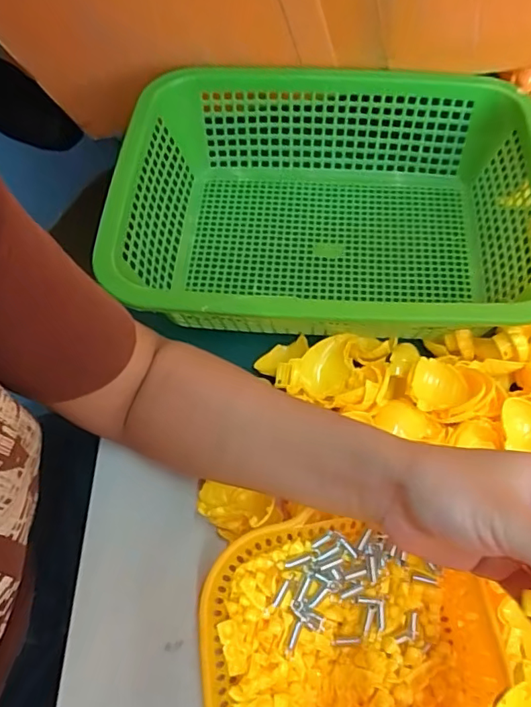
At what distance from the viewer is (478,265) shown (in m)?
0.472

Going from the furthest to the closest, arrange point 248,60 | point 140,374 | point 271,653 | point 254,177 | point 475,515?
point 254,177
point 248,60
point 140,374
point 271,653
point 475,515

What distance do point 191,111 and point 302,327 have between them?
0.789 ft

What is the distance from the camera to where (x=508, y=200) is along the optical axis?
0.457m

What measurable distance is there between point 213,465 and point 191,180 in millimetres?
321

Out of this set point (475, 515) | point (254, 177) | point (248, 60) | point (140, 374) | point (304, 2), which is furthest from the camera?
point (254, 177)

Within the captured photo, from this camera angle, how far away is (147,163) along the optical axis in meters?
0.465

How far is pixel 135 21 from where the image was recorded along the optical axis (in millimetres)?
478

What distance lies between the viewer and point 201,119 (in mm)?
517

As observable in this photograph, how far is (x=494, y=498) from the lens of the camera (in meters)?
0.224

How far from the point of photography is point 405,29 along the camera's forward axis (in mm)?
526

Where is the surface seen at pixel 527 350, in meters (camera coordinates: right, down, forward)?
(0.197, 0.000, 0.373)

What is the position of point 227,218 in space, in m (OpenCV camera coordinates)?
(-0.035, -0.132, 0.534)

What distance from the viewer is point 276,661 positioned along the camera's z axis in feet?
0.970

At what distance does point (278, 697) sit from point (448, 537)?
0.148 metres

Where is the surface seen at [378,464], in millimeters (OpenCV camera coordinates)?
(60, 59, 259)

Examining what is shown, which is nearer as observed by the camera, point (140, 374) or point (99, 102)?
point (140, 374)

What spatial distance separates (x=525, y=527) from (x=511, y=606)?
13.0 centimetres

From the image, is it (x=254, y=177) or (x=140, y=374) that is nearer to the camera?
(x=140, y=374)

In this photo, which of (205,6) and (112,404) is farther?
(205,6)

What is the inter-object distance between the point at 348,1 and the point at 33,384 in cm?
45.3

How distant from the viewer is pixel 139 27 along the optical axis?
0.483m

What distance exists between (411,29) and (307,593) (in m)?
0.526
